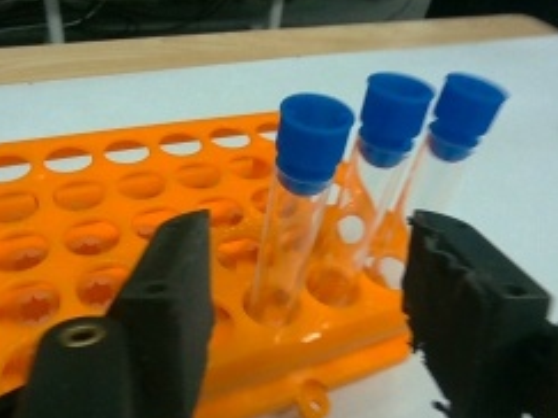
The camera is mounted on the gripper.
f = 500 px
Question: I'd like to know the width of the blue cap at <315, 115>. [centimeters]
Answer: about 1.4cm

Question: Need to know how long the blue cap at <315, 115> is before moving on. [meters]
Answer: about 0.023m

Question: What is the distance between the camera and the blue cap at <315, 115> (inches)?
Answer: about 4.3in

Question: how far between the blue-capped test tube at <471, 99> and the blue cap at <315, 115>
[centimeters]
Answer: about 4.3cm

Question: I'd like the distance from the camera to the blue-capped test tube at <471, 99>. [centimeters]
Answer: about 12.4cm

